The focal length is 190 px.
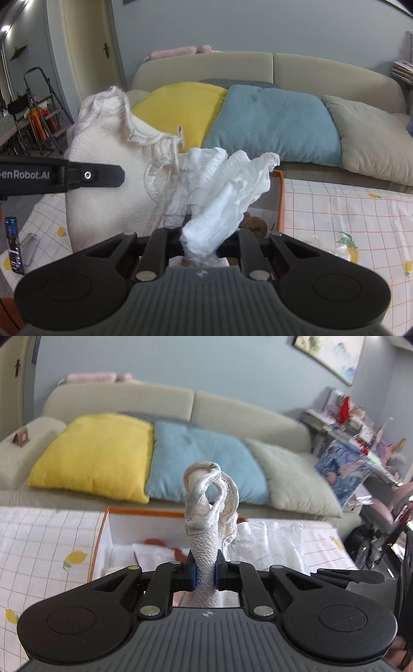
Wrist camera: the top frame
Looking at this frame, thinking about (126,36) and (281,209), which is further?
(126,36)

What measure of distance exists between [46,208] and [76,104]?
2.014 metres

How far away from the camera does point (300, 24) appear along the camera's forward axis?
2.697 ft

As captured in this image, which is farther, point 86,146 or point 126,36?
point 126,36

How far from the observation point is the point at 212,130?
562 mm

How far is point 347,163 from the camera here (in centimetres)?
41.7

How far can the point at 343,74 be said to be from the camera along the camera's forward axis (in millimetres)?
790

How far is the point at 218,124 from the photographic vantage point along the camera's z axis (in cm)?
56.3

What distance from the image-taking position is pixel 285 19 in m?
0.834

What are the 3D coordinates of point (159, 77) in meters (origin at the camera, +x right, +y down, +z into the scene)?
(-0.298, -0.653, 1.171)

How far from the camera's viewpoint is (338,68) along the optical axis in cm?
79.1

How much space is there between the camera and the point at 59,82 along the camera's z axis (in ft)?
5.262

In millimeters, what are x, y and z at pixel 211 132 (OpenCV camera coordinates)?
(23, -122, 557)

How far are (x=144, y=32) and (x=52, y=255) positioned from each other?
60.20 inches

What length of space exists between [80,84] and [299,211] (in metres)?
2.622

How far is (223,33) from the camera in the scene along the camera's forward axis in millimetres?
1030

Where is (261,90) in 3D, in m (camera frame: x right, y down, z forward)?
(0.221, -0.316, 0.666)

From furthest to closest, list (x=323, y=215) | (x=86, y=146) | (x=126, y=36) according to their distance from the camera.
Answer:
(x=126, y=36), (x=323, y=215), (x=86, y=146)

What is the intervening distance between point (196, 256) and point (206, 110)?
1.985ft

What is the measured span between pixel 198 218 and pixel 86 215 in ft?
0.287

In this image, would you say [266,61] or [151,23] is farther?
[151,23]

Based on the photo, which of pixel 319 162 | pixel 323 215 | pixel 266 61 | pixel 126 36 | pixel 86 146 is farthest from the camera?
pixel 126 36

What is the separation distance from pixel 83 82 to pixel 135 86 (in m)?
1.382
